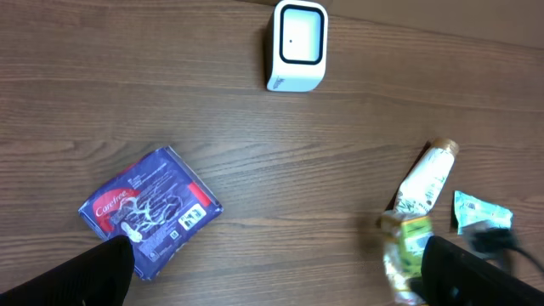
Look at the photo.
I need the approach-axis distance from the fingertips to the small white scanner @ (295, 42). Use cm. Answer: 38.3
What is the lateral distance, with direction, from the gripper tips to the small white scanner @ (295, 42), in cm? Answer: right 3.3
